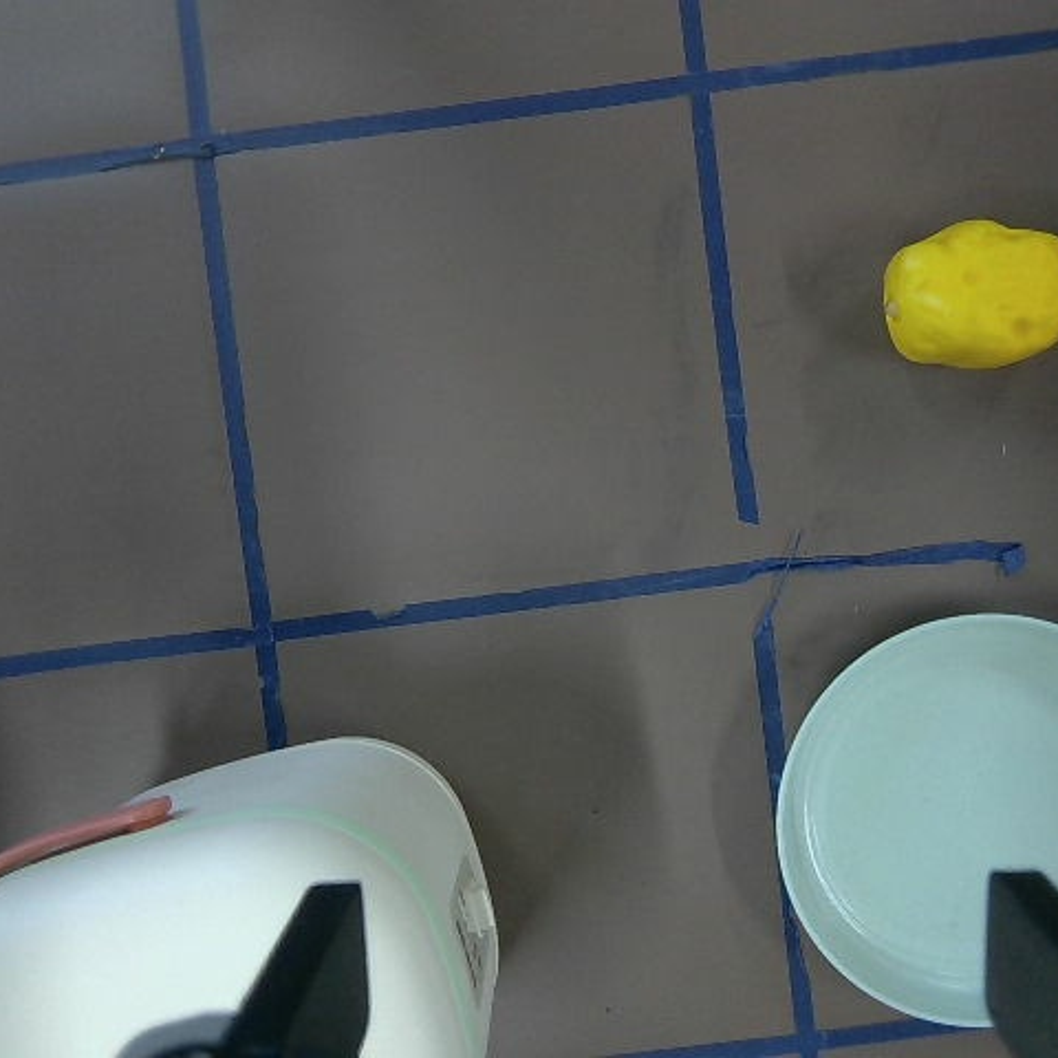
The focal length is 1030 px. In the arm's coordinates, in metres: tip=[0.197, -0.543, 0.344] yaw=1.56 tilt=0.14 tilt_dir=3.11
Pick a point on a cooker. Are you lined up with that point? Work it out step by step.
Cooker: at (195, 904)
Going straight down, the gripper lands at: (619, 666)
Error right in the picture ≈ -0.140 m
Error up in the picture ≈ -0.055 m
Picture right, in the arm's axes = (cos(yaw), sin(yaw)) = (cos(1.56), sin(1.56)) = (0.011, 1.000)
Picture up, in the arm's axes = (-sin(yaw), cos(yaw)) = (-1.000, 0.011)
Move = error right × picture right + error up × picture up = -0.140 × (0.011, 1.000) + (-0.055) × (-1.000, 0.011) = (0.053, -0.141) m
Target = tip + move = (0.197, -0.543) + (0.053, -0.141) = (0.250, -0.684) m
Distance to move = √(0.053² + (-0.141)²) = 0.151 m
Lined up (within 0.02 m)? 0.151 ≥ 0.02, so no
